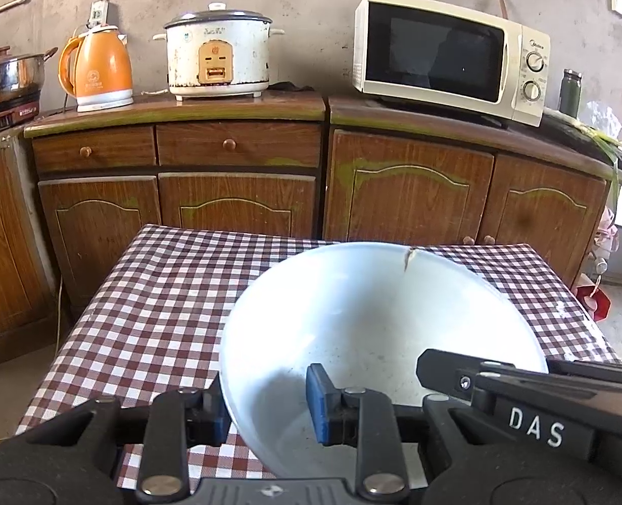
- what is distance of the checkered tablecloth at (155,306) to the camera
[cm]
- 53.6 cm.
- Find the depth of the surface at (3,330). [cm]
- 84.9 cm.
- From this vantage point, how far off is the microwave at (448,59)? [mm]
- 737 mm.
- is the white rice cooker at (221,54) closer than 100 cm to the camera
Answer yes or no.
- Yes.
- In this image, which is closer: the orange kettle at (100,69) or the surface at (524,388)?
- The surface at (524,388).
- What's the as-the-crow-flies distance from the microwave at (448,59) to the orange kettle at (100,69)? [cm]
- 86.0 cm.
